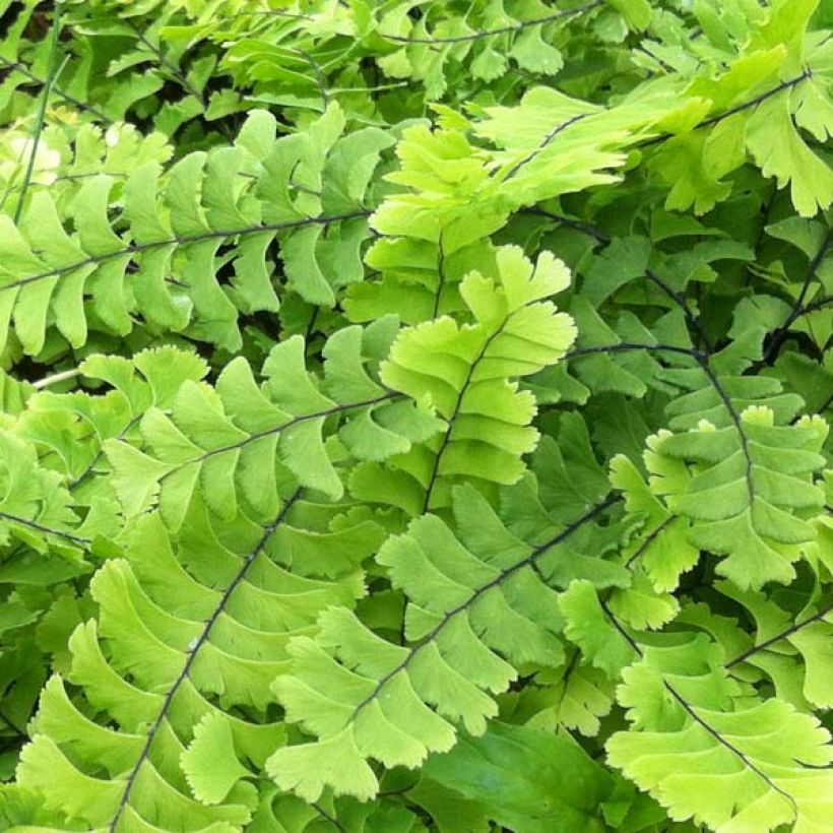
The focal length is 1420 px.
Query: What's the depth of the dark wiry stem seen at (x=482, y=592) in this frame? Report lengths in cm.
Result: 25.9 centimetres
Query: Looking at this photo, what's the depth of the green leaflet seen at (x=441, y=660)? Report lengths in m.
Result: 0.248 metres
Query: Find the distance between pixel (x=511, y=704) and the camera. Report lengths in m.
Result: 0.278 metres
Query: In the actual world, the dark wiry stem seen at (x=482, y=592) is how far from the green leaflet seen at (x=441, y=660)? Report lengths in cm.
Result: 1.7 centimetres
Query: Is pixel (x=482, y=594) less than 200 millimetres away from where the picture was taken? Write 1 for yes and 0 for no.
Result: 0
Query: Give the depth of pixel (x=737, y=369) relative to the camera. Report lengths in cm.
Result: 28.5 centimetres
